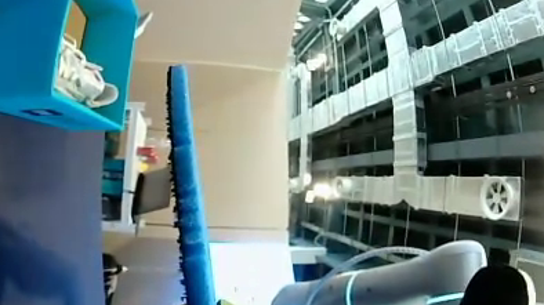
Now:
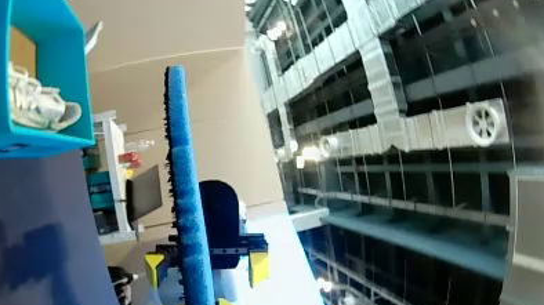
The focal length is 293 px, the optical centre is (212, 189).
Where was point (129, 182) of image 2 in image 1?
[141, 176]
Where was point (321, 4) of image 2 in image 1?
[364, 45]
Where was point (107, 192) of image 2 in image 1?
[118, 180]
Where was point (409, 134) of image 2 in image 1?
[422, 193]
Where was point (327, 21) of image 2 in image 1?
[367, 63]
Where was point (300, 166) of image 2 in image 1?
[308, 200]
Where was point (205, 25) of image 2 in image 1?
[250, 41]
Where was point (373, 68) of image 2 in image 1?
[402, 119]
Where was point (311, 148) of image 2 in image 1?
[323, 185]
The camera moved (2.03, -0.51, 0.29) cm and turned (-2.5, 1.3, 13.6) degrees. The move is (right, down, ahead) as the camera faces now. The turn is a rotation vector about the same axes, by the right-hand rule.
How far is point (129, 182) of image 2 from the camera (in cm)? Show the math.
Same point in image 1: (141, 176)
Lens distortion: small
With the camera's turn undone = (141, 176) rotated by (2.5, -1.3, -13.6) degrees = (131, 181)
Parallax in x = 131 - 129 = 2 px, too small to triangulate
Estimated depth ≈ 190.0 cm
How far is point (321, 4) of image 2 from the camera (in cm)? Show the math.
Same point in image 1: (364, 45)
Lens distortion: too large to triangulate
Estimated depth ≈ 526.1 cm
